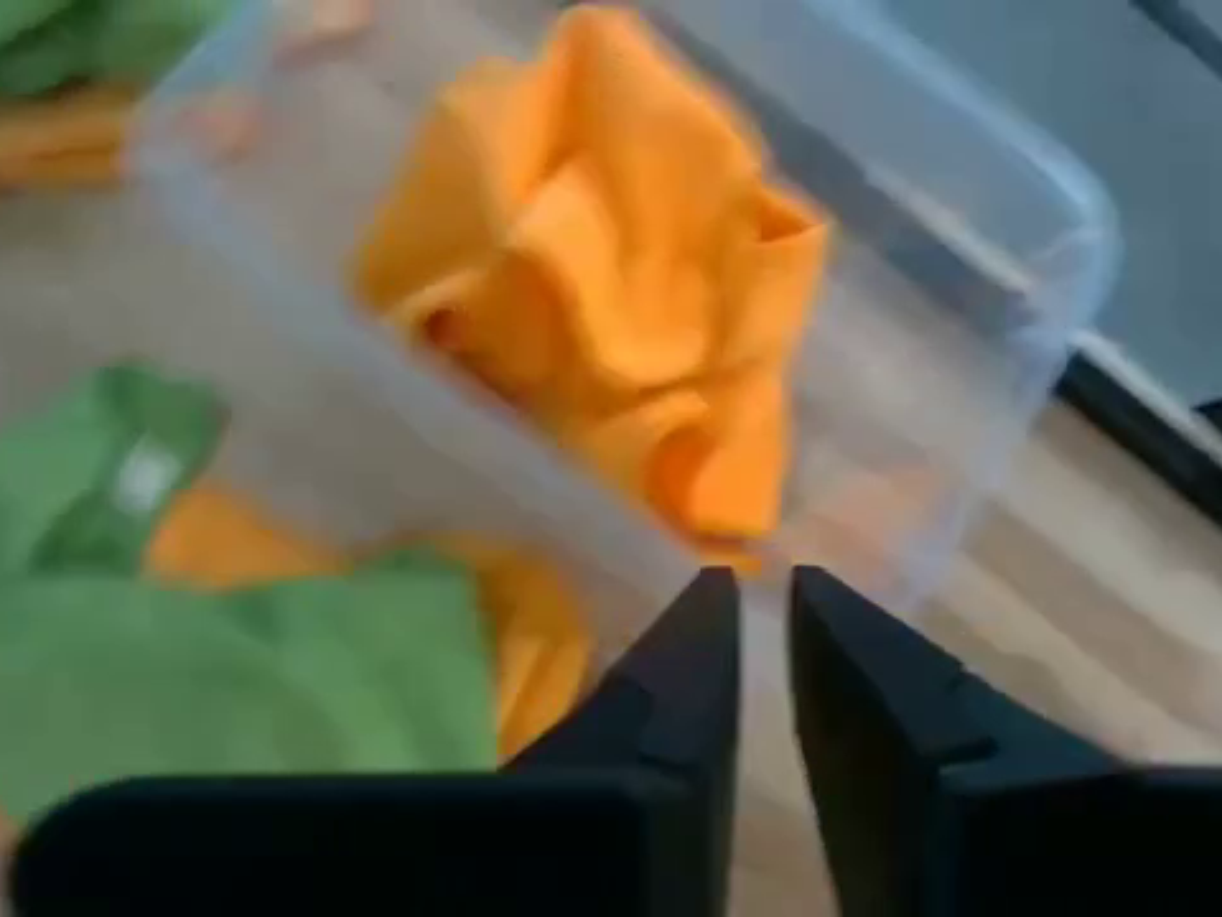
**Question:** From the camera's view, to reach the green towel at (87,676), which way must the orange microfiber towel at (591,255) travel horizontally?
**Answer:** Left.

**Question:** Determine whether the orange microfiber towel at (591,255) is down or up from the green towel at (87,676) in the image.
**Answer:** Up.

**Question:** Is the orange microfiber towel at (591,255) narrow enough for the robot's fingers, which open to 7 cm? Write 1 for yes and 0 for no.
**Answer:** 0

